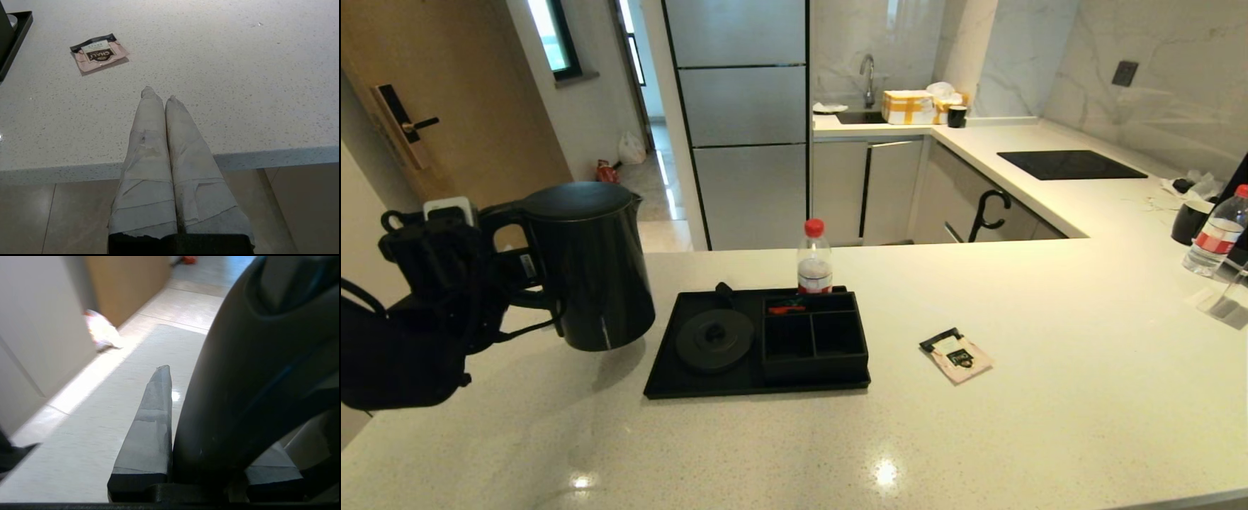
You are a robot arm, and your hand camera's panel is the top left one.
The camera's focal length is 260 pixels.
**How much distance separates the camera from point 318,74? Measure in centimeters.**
Maybe 43.9 cm.

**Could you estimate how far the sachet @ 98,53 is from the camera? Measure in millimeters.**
I'd say 473 mm.

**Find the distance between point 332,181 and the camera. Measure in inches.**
I'd estimate 31.3 in.

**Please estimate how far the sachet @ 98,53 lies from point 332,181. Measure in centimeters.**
I'd say 73.1 cm.

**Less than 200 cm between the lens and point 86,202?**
yes

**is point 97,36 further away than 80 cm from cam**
no

